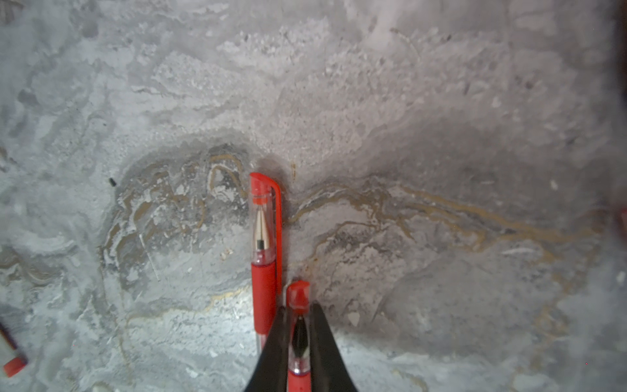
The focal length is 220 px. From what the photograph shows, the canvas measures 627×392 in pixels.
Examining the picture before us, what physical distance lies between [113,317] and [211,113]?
12.5 cm

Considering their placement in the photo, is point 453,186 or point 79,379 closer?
point 453,186

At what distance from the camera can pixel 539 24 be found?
0.071 meters

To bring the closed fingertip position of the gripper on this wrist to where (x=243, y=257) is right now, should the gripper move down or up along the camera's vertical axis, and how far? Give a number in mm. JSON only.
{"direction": "up", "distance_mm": 22}

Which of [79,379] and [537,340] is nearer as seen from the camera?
[537,340]

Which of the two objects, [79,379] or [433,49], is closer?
[433,49]

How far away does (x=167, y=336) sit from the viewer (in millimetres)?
120

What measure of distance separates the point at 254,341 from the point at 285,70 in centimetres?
11.9

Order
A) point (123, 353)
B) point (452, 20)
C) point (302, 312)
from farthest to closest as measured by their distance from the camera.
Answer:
point (123, 353)
point (302, 312)
point (452, 20)

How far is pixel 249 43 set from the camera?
9.1cm

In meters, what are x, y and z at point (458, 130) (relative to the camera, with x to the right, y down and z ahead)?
(0.059, -0.021, 0.079)

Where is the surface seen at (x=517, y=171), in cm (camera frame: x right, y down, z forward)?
(7.8, -0.7, 7.7)

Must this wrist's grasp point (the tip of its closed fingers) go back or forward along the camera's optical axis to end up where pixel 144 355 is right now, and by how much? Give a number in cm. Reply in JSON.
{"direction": "forward", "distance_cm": 3.1}

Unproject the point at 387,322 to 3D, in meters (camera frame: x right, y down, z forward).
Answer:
(0.038, 0.052, 0.093)

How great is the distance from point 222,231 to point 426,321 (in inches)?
3.76

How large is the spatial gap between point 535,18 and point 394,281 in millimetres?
97

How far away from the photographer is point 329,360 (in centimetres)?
6.4

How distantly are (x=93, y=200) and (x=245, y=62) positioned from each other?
0.109 m

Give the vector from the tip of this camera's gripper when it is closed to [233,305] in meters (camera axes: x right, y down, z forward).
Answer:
(-0.031, 0.002, 0.014)

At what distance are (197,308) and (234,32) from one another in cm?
12.4

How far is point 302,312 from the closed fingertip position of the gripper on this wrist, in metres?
0.004

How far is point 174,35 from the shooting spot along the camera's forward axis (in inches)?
3.86

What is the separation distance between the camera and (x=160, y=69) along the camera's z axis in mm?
102

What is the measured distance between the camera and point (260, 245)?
96 millimetres

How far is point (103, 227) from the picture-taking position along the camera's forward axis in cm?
12.0

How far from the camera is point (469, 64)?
76 mm

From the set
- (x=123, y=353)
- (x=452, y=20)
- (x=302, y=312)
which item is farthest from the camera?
(x=123, y=353)
